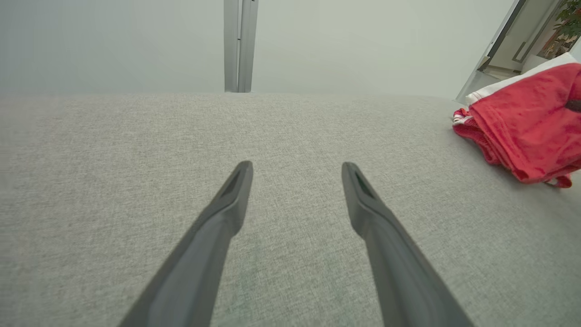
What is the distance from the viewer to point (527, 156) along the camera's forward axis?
260mm

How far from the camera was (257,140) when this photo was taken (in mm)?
227

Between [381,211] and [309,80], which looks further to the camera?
[309,80]

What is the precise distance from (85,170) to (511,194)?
1.353ft

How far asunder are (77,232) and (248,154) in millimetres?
127

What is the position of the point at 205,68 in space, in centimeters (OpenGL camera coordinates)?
(-22.0, 22.5, -56.6)

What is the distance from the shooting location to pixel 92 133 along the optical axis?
0.194 meters

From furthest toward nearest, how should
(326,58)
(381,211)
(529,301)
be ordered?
(326,58) > (529,301) > (381,211)

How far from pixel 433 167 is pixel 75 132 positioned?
0.363 m

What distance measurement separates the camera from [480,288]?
147 millimetres

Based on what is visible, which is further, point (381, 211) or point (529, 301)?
point (529, 301)

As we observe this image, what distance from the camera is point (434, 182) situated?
0.226 meters

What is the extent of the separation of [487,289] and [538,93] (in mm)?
298

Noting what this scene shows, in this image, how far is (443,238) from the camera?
0.566 feet

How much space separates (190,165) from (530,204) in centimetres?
35.7

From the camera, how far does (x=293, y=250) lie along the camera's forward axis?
0.142 meters

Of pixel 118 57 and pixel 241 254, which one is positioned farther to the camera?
pixel 118 57

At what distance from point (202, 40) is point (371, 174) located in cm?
51.8

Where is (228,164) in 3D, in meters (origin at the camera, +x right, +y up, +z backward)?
(-0.054, -0.008, -0.191)

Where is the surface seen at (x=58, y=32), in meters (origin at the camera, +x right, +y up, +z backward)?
(-0.474, 0.251, -0.417)

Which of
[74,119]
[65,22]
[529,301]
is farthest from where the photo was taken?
[65,22]

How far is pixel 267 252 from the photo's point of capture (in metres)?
0.137

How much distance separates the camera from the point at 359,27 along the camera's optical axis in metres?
0.642
